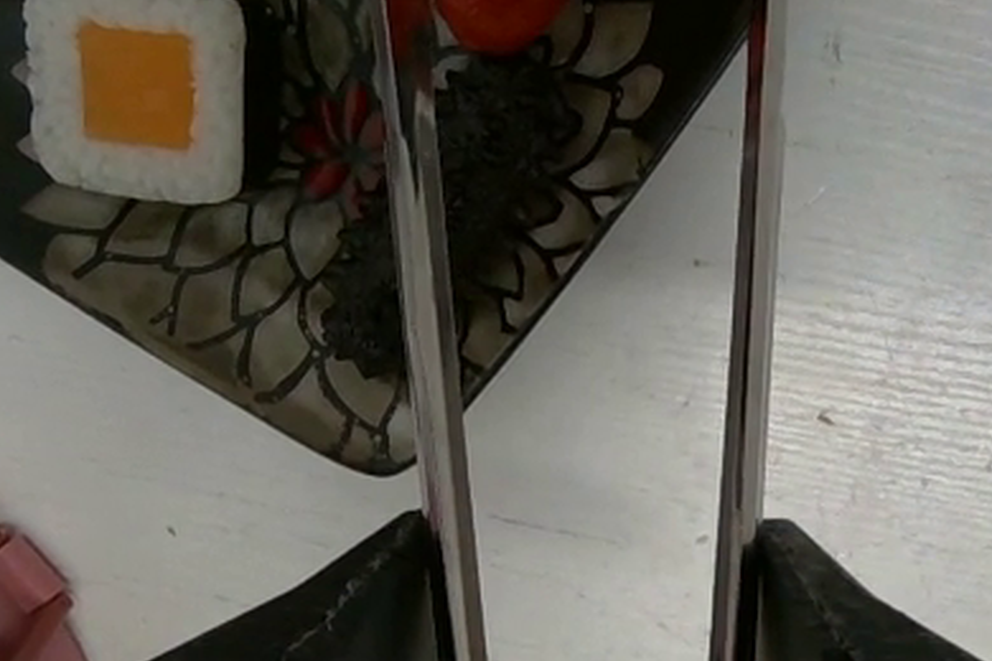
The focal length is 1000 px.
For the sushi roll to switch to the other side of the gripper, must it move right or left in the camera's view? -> right
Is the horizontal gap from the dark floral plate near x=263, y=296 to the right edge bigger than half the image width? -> yes
